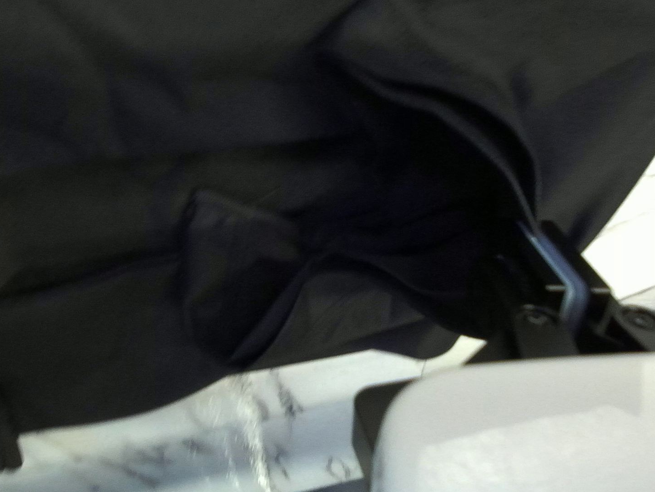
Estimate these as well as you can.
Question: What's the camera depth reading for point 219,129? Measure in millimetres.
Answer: About 179 mm

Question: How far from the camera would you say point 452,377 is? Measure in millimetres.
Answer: About 76 mm

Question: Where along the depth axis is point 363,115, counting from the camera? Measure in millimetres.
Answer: About 187 mm

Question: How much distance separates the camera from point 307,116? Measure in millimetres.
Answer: About 186 mm

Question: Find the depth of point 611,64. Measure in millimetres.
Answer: About 186 mm

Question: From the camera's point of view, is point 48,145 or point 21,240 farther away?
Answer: Point 21,240

